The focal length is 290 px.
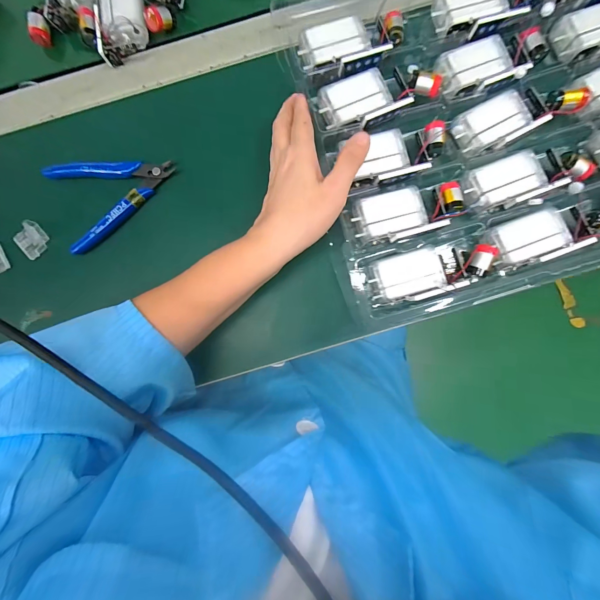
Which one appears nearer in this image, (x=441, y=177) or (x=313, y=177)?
(x=313, y=177)

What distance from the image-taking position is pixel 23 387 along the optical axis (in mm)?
169

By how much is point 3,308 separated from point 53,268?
60 mm

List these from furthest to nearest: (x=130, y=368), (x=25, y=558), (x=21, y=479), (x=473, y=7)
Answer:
(x=473, y=7) → (x=130, y=368) → (x=21, y=479) → (x=25, y=558)

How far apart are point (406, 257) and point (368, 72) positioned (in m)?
0.170

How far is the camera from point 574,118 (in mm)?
276

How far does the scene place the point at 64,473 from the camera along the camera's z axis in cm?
15.2

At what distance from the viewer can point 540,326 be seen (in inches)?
43.08

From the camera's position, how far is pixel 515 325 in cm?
115.2

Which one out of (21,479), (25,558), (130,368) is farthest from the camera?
(130,368)

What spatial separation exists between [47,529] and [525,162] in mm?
409

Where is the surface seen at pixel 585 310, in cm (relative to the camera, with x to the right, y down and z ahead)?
(107.8, 3.8, 111.2)

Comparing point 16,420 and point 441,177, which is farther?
point 441,177

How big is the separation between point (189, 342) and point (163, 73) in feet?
0.905

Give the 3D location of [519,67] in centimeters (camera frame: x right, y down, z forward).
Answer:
(19.5, -20.7, 26.2)

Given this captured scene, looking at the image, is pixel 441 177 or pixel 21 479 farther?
pixel 441 177

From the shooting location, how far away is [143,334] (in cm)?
20.8

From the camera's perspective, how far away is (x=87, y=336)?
0.209 metres

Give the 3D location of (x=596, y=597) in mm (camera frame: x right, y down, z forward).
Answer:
(169, 169, 168)

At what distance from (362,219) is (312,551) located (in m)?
0.237

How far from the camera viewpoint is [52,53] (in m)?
0.308

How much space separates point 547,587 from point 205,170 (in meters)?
0.401

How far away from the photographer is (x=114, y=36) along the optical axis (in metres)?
0.284
